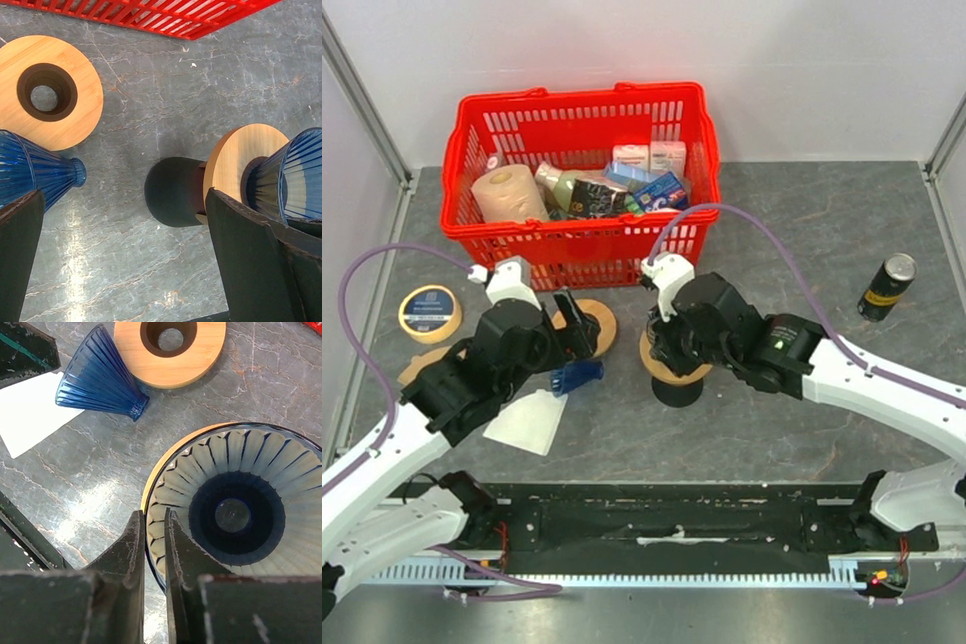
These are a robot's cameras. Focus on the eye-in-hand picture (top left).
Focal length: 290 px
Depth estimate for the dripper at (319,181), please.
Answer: approx. 0.256 m
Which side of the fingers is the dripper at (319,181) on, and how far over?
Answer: 0.172 m right
